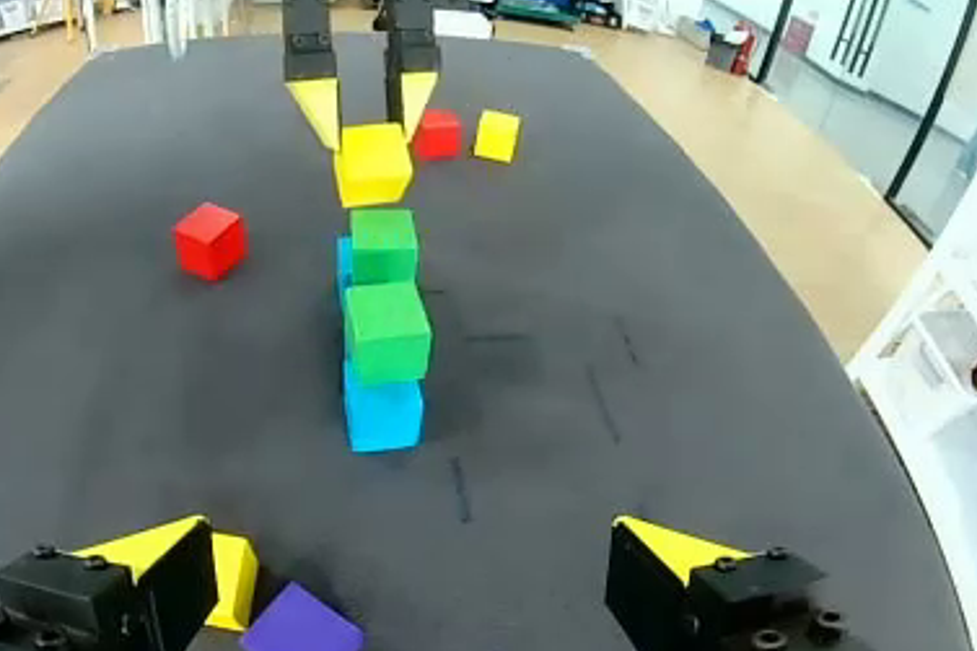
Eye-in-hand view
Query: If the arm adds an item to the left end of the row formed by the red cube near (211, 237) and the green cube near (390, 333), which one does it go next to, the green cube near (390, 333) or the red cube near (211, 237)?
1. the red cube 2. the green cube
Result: 1.
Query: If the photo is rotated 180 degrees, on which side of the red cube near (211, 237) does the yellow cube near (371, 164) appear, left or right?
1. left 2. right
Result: 1.
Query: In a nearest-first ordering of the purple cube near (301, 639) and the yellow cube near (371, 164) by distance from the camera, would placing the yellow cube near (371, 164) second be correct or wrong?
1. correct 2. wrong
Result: 1.
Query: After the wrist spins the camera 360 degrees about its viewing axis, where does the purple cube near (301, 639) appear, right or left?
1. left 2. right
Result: 1.
